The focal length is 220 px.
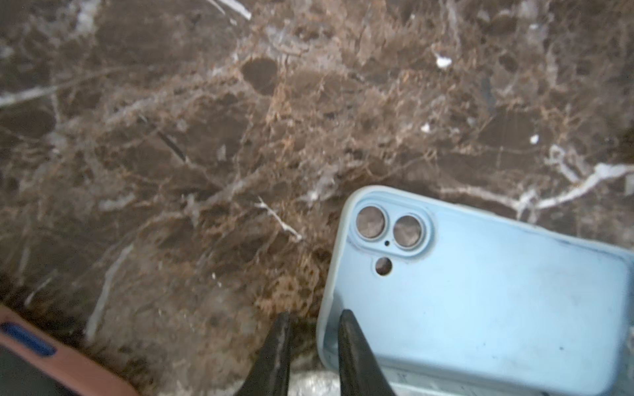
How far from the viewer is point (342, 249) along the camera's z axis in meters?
0.10

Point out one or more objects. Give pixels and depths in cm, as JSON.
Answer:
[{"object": "light blue phone case", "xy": [480, 291], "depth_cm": 10.2}]

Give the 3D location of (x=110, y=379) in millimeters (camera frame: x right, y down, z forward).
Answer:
(-82, 69, 89)

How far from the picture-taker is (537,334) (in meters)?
0.10

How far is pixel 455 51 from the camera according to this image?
4.17 inches

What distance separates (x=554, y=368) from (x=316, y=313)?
11.5cm

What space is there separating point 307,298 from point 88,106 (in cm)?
12.3

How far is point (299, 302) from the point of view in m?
0.10

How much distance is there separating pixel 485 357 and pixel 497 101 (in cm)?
11.3

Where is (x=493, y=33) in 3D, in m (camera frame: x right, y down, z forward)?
(0.087, -0.074, 0.108)

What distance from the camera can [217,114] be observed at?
3.88 inches

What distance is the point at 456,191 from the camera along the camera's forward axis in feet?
0.34

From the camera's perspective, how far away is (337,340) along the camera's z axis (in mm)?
98

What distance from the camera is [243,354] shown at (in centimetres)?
9.7
